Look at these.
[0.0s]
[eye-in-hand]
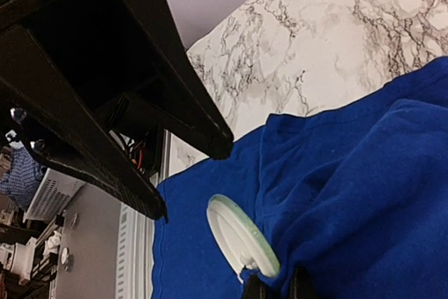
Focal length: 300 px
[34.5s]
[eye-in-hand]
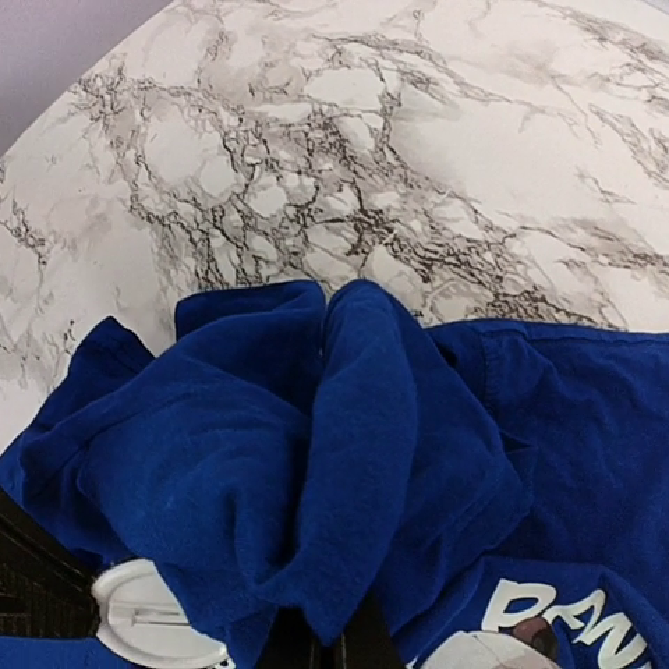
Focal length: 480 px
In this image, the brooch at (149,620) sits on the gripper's left.
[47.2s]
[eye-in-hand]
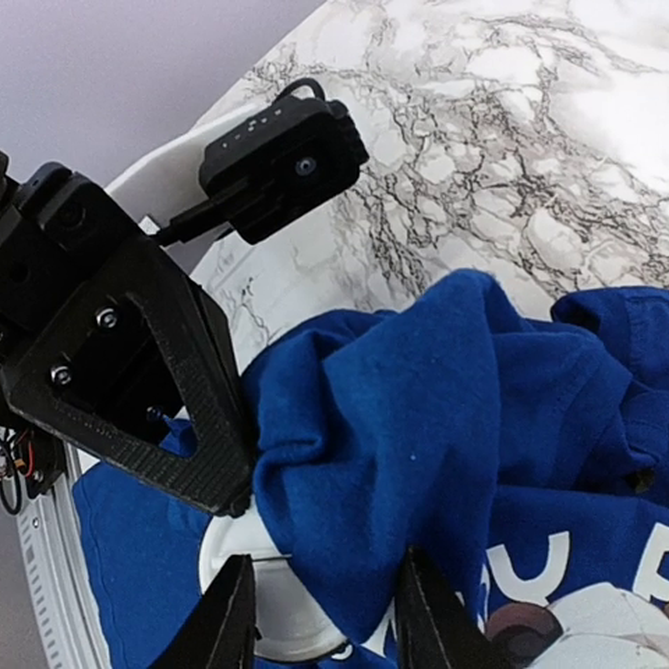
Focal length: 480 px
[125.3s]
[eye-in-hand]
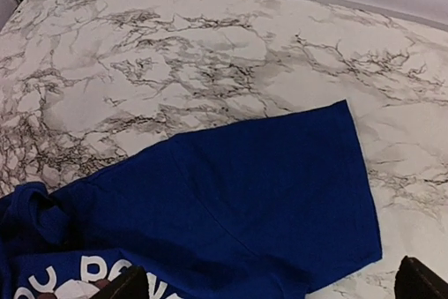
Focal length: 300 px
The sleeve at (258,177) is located 20 cm from the end effector's fingertips.
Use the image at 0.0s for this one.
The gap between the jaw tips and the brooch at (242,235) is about 2 cm.
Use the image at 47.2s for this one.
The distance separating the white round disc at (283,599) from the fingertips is 1 cm.
